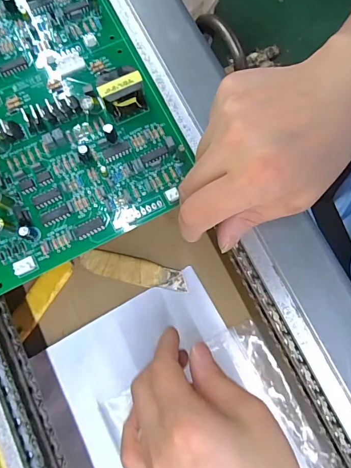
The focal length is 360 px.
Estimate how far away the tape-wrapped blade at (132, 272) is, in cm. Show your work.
Edges: (79, 256), (186, 286)
Physical span: about 9.8 cm
Apparent span = sqrt((186 - 79)^2 + (286 - 256)^2) = 111 px
Depth = focal length * physical span / apparent span = 360 * 9.8 / 111 = 31.8 cm
